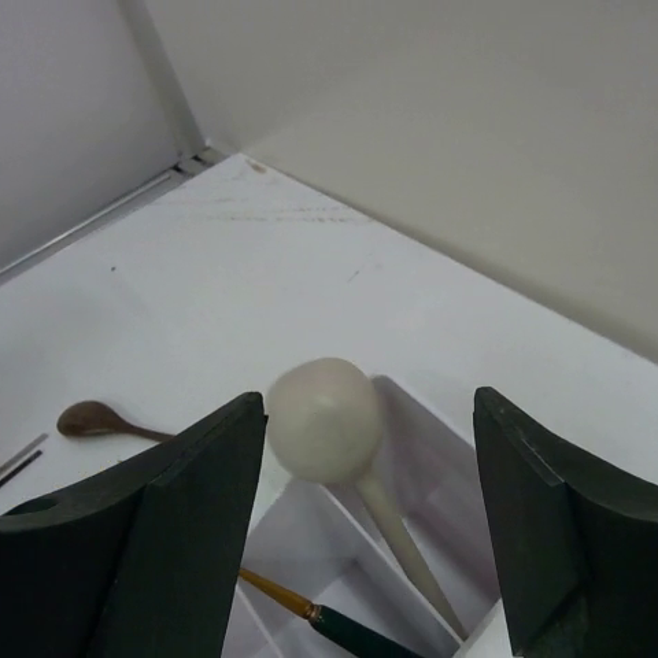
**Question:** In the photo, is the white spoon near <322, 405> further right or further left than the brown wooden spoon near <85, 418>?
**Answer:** right

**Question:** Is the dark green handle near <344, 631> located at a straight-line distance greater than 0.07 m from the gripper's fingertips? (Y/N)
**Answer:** Y

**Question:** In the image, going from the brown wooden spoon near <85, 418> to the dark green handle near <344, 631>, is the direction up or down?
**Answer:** down

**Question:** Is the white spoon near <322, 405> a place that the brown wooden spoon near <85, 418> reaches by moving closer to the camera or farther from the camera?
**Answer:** closer

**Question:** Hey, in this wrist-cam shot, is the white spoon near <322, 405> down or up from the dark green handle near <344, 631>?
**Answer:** up

